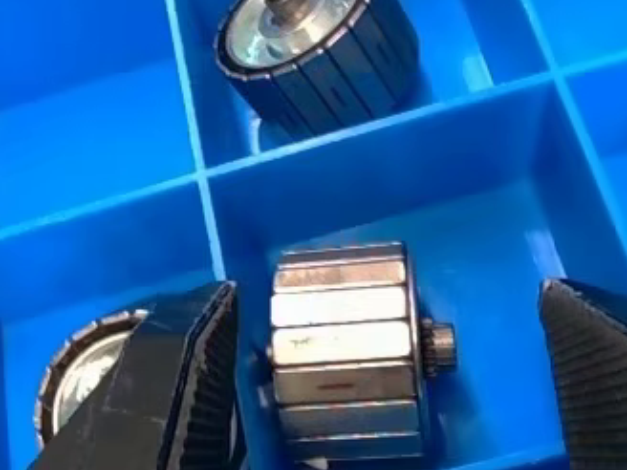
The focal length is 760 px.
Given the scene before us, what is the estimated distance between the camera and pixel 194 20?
0.139m

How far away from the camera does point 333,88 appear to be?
0.130 meters

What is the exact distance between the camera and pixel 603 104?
12.2 cm

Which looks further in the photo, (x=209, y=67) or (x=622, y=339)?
(x=209, y=67)

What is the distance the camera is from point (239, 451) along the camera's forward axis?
102 mm

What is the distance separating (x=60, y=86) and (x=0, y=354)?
0.060 metres

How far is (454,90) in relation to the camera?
151 mm

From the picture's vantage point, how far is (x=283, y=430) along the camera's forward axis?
4.28 inches

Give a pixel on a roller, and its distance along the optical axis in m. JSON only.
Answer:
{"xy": [346, 350], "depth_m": 0.106}

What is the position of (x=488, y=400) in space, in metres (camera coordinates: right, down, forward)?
(0.030, 0.028, 0.129)

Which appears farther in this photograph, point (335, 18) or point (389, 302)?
point (335, 18)

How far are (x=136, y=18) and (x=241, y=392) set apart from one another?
86 mm

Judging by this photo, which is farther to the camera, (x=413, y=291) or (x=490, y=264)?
(x=490, y=264)

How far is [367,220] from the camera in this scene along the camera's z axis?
0.142 meters

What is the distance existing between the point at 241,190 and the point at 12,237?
37 millimetres

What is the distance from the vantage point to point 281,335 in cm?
10.9

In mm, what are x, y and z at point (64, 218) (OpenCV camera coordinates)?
(-39, -3, 117)

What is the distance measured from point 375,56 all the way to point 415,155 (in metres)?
0.020
